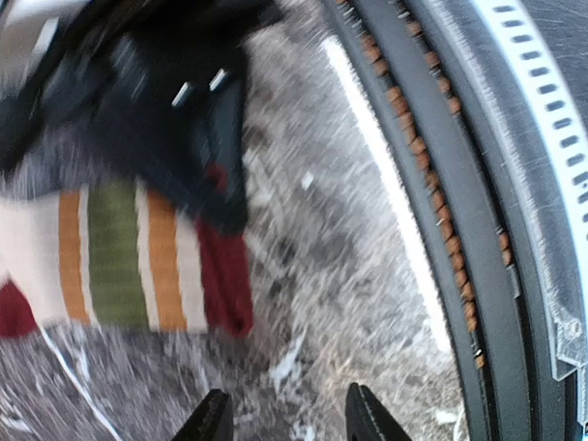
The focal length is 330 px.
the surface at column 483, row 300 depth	14.5 cm
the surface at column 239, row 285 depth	15.0 cm
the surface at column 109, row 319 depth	15.6 cm
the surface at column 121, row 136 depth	9.7 cm
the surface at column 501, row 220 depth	14.7 cm
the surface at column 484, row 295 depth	14.5 cm
